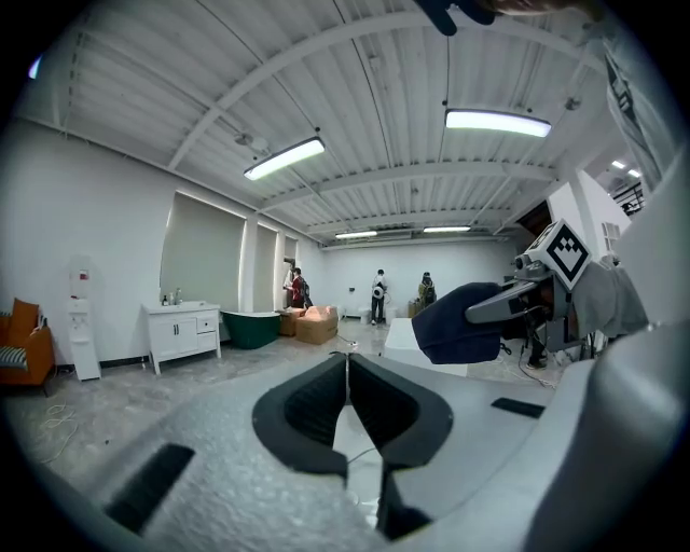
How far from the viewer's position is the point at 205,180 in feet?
6.160

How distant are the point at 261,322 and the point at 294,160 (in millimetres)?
2508

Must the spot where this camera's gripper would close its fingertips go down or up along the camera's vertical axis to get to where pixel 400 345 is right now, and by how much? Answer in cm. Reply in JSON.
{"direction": "down", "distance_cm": 58.5}

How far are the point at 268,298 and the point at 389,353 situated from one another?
3.171 metres

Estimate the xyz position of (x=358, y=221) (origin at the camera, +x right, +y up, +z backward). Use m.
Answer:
(0.358, 1.367, -3.994)

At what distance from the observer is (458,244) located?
4.087 metres

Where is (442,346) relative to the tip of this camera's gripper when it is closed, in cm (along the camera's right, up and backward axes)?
(13.0, -4.7, -8.8)

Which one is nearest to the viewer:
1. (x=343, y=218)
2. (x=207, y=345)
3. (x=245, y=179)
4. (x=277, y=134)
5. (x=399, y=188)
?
(x=277, y=134)

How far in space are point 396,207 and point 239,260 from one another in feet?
11.436

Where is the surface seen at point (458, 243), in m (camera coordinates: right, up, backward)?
(3.297, 0.933, -4.088)

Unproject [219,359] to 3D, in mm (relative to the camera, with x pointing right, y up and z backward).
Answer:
(-1774, -1199, -1826)

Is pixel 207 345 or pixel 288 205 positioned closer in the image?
pixel 207 345

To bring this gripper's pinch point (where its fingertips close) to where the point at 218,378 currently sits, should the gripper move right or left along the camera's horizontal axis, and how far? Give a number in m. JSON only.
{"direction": "left", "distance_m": 1.454}

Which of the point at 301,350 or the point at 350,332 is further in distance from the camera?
the point at 350,332

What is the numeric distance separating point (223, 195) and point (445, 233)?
544.5 cm

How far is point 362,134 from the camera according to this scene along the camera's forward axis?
153.8 centimetres

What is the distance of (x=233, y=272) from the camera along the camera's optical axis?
278.9cm

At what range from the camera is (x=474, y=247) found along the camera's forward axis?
3917mm

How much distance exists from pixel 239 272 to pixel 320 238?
2.809 meters

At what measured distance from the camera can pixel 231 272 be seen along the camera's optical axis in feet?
9.013

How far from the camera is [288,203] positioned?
283.4 centimetres

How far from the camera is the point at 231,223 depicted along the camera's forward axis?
2.727m

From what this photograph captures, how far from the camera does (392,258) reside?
475.5cm

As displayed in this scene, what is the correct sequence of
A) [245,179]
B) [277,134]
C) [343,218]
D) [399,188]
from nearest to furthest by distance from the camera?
[277,134] < [245,179] < [399,188] < [343,218]

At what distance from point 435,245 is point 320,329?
12.712 feet

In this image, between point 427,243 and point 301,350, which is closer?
point 301,350

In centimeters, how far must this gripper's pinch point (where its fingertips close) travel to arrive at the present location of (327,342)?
322.4
